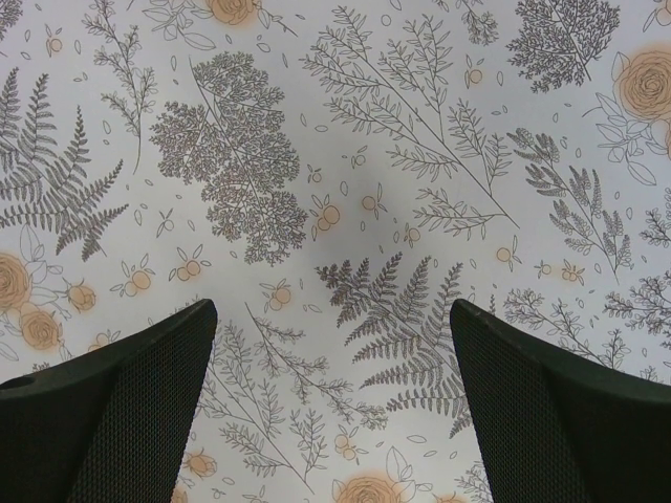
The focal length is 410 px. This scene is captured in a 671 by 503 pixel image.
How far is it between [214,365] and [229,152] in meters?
0.138

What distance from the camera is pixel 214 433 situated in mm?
278

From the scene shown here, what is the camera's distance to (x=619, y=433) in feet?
0.198

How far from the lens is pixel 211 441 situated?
27.9cm

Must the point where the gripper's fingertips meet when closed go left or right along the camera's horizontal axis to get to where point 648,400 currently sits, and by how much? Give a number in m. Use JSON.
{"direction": "right", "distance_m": 0.048}

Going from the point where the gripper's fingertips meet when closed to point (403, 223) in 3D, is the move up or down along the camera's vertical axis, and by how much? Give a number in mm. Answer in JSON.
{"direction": "up", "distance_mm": 39}

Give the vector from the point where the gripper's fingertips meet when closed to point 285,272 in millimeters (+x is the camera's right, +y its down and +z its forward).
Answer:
(-30, -8, 112)

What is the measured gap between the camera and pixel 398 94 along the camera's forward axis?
24.4cm

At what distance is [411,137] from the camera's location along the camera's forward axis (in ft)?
0.810

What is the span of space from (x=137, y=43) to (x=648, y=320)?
0.357 m

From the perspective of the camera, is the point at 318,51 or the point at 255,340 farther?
the point at 255,340

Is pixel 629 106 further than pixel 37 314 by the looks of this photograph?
No

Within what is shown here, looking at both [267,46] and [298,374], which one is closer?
[267,46]

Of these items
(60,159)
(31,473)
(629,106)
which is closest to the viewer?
(31,473)

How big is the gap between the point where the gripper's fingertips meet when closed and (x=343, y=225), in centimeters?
11.3

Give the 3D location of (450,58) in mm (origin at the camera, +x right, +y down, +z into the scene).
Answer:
(67, -116, 240)

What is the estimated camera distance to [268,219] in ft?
0.848

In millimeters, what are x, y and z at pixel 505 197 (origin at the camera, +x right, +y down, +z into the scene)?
(102, -35, 247)

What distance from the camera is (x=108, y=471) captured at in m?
0.080

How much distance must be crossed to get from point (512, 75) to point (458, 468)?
0.248m

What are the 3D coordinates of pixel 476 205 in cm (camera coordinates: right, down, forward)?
(8.5, -3.0, 24.9)

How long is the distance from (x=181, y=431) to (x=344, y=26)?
0.753 ft

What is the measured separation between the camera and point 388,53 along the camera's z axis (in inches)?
9.53

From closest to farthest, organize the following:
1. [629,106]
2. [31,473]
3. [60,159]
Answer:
[31,473] → [629,106] → [60,159]

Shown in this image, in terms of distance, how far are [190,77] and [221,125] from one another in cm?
3.5

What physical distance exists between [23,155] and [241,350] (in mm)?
190

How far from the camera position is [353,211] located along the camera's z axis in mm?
254
